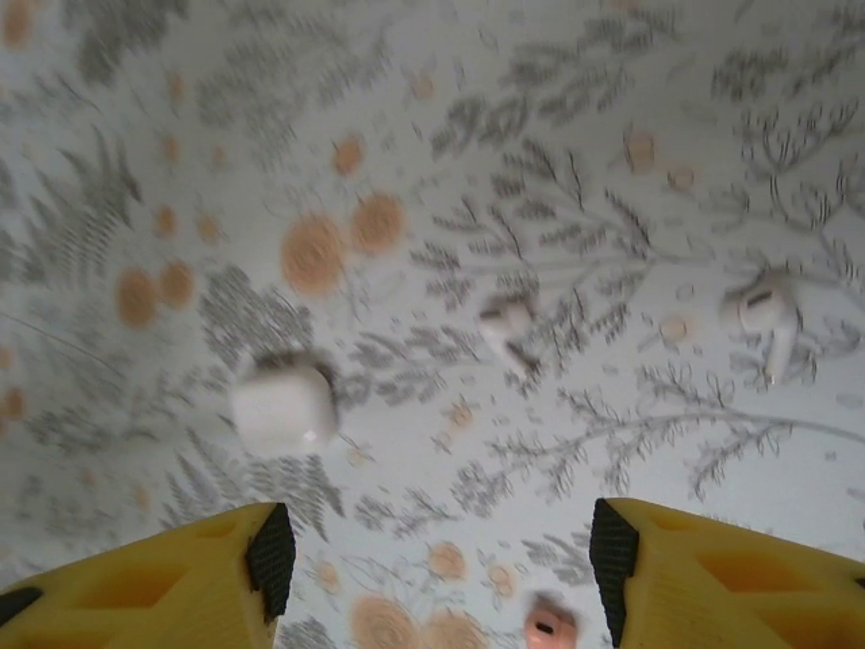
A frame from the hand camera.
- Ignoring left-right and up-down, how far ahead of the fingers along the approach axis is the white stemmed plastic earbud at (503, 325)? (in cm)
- 12.4 cm.
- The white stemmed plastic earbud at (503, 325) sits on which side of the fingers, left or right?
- Right.
